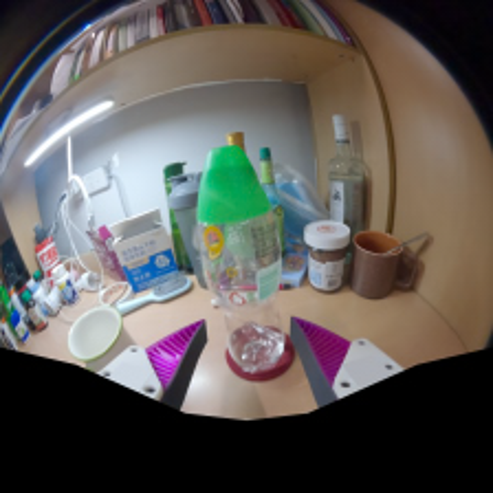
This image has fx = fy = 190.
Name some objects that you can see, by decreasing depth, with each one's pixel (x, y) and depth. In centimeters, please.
- green bottle: [267, 181], 35.4 cm
- green bottle: [170, 170], 35.4 cm
- clear glass bottle: [346, 172], 31.1 cm
- gray shaker bottle: [183, 196], 28.2 cm
- jar with white lid: [329, 240], 27.1 cm
- brown mug: [377, 271], 24.6 cm
- red round coaster: [282, 364], 19.6 cm
- clear plastic bottle: [240, 258], 13.0 cm

